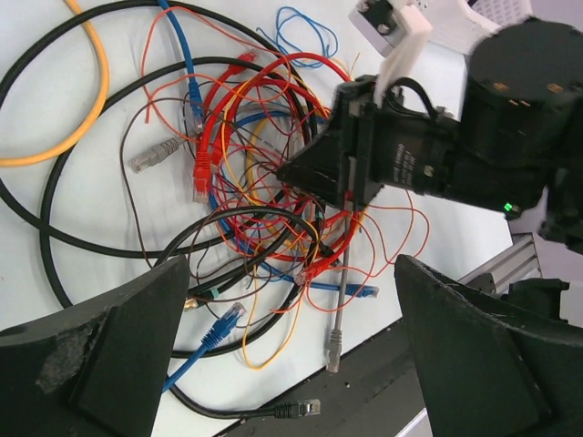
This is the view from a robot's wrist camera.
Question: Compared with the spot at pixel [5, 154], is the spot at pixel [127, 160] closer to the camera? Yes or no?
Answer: No

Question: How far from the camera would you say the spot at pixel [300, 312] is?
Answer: Approximately 37.3 centimeters

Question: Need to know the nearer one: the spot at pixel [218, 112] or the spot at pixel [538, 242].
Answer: The spot at pixel [218, 112]

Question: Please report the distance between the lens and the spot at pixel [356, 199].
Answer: Approximately 28.5 centimeters

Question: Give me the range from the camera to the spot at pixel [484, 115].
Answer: Approximately 18.6 centimeters

